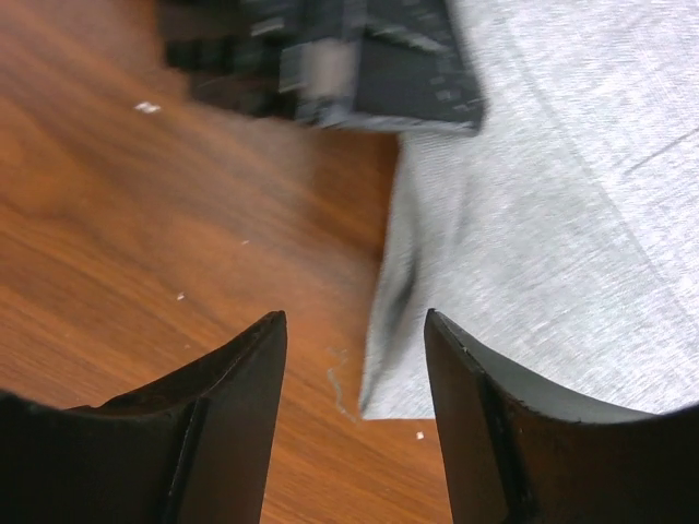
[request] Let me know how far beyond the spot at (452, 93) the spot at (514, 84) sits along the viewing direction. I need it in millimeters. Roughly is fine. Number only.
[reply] 22
